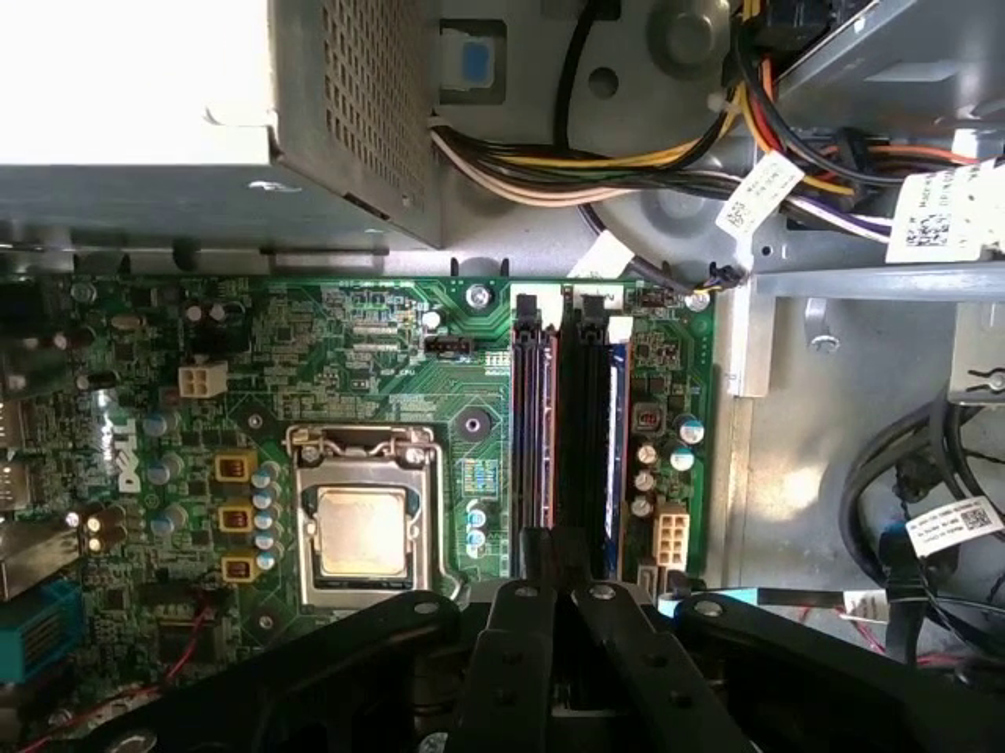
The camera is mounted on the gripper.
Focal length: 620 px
If the arm reached for the image centre instead of the green circuit board @ (325, 352), which way would it need to shift to reach the green circuit board @ (325, 352), left or right?
Answer:
left
To look directly at the green circuit board @ (325, 352), should a person sharing the camera's viewpoint turn left or right?
Answer:
left
